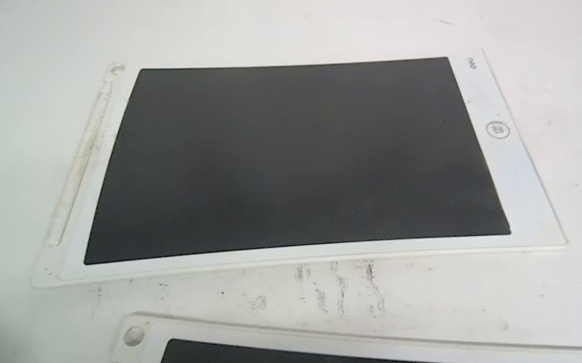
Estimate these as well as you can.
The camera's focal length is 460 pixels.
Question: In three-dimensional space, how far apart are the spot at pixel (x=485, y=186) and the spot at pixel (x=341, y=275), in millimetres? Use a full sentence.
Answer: The spot at pixel (x=485, y=186) and the spot at pixel (x=341, y=275) sit about 92mm from each other.

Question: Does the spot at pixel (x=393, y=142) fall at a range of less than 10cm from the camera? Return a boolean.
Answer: false

